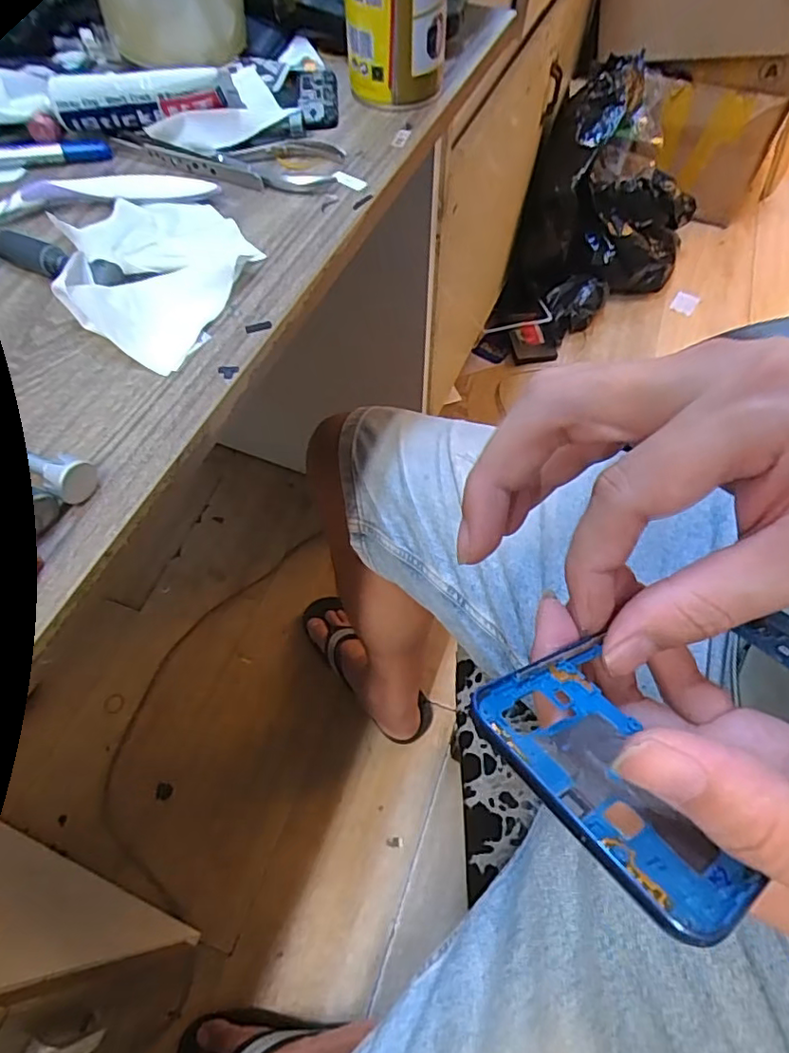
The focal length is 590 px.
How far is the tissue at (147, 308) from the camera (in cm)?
31.3
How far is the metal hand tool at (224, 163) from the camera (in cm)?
37.2
